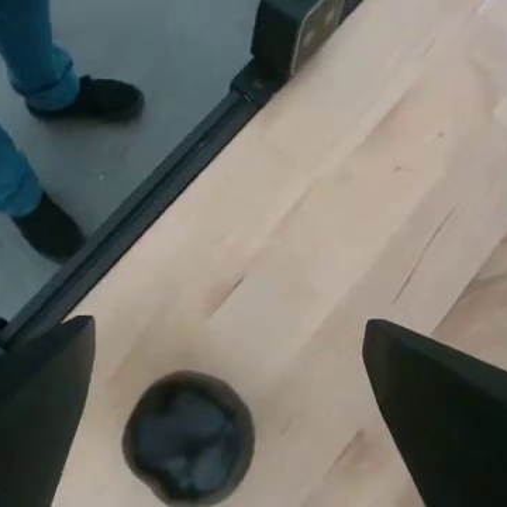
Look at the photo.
Prompt: If the gripper were to line up with the blackish round fruit at 188,435, would it shift left or right?
Response: left

Prompt: In the approach direction, what's the distance between the fingertips and the blackish round fruit at 188,435?
Response: 5.0 centimeters

Prompt: Which direction, up or down in its own view, must the hand go to point right at the blackish round fruit at 188,435?
Response: down

